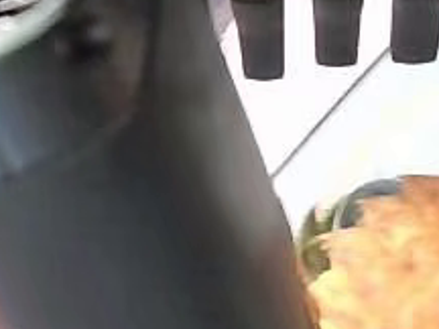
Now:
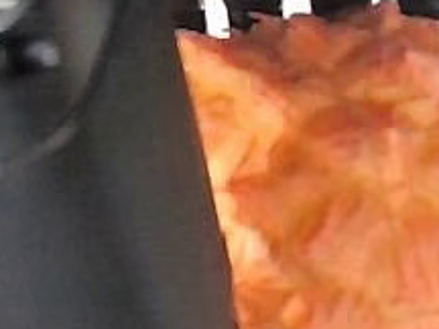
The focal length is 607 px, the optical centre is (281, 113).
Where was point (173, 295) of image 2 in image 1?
on the gripper
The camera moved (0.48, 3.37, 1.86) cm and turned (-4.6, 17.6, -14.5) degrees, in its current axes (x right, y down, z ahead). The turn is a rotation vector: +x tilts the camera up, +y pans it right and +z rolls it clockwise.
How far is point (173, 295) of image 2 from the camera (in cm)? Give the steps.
Match in image 1: it moves with the camera, so can't triangulate
Estimated depth ≈ 5.8 cm
